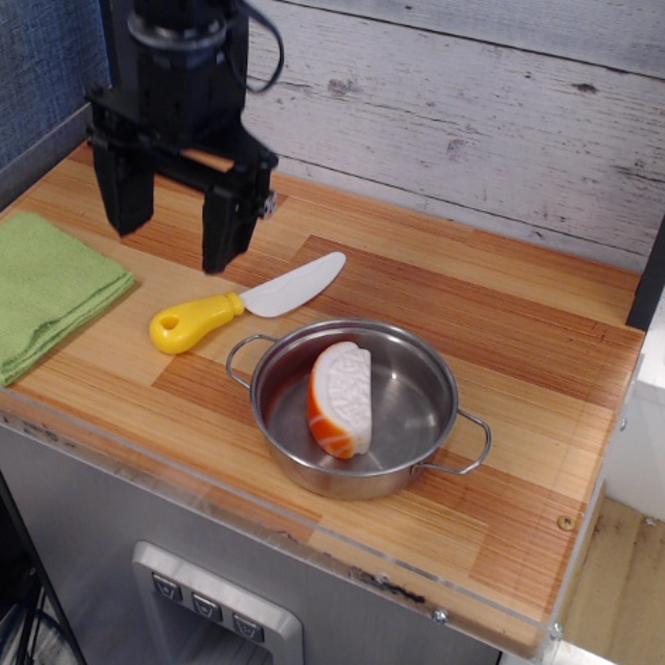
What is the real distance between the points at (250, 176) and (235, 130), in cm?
2.3
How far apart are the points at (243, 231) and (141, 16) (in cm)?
10.9
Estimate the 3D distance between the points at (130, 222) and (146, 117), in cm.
6.9
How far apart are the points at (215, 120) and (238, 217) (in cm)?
4.4
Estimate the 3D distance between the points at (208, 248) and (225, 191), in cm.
3.4
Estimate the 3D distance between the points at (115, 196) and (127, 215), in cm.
1.6
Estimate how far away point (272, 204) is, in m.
0.38
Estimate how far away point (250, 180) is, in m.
0.38
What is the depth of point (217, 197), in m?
0.37
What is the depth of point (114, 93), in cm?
39.8
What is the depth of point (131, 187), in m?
0.42
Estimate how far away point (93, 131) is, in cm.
40.6
